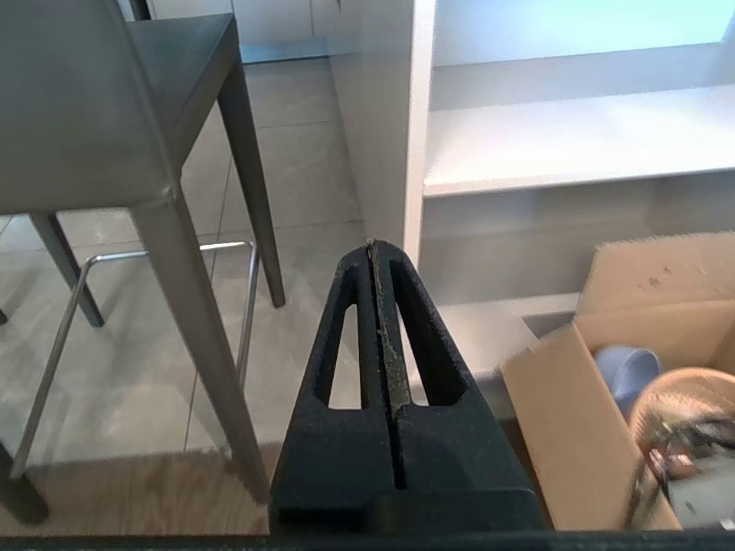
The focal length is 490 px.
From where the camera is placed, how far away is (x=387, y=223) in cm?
67.2

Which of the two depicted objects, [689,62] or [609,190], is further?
[609,190]

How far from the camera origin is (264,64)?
2021 mm

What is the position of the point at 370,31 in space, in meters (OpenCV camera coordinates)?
(0.003, -0.323, 0.651)

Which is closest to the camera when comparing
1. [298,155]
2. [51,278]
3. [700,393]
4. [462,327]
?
[700,393]

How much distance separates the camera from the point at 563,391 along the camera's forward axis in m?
0.629

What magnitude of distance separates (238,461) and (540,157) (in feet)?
1.705

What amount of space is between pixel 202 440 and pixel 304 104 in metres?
1.289

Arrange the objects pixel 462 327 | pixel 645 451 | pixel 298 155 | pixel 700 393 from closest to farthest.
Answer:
pixel 645 451
pixel 700 393
pixel 462 327
pixel 298 155

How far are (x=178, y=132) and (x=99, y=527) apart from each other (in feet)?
2.027

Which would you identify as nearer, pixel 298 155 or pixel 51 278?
pixel 51 278

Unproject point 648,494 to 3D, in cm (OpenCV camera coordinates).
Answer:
(27.6, 21.7, 50.1)

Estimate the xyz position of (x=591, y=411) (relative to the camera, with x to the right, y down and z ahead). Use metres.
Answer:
(0.259, 0.158, 0.588)

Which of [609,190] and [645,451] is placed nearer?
[645,451]

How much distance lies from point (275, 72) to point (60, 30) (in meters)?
1.807

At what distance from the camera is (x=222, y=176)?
1.386 m

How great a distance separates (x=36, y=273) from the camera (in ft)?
3.561

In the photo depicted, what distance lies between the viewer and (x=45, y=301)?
1020 millimetres

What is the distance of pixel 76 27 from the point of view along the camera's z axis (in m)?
0.286

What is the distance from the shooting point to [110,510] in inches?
27.50

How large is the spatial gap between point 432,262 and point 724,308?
0.436 m

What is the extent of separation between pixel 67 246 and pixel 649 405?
94.3cm

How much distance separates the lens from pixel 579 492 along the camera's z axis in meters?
0.551
